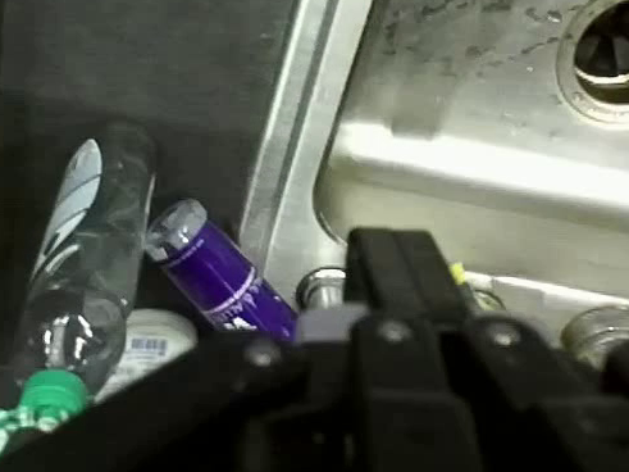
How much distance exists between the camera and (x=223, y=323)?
61.4 centimetres

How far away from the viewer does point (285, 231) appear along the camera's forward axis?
2.079 ft

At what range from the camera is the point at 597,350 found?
2.212 feet

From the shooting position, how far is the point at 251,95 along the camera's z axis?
58.0cm

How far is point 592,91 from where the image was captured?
2.446ft

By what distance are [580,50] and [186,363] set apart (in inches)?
26.33

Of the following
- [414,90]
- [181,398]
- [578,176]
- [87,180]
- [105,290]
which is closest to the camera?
[181,398]

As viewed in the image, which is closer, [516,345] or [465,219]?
[516,345]

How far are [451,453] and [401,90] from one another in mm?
641

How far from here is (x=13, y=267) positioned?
2.115 feet

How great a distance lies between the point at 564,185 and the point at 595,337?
0.141 m

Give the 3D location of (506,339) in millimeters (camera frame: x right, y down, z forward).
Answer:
(26, 14, 130)

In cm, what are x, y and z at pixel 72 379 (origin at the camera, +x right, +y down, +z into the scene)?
(-11.2, 6.6, 42.9)

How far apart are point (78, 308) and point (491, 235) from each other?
0.365 meters

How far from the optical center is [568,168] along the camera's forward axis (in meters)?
0.770

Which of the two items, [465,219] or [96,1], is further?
[465,219]

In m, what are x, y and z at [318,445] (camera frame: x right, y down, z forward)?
(0.000, 0.028, 0.126)

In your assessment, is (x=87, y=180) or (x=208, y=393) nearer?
(x=208, y=393)

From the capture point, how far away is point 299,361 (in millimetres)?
122

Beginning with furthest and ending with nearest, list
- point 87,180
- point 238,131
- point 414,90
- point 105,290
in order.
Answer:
point 414,90 → point 238,131 → point 87,180 → point 105,290

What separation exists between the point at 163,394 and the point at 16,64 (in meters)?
0.494

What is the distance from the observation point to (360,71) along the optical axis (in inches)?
27.91

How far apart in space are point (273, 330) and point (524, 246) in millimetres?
213
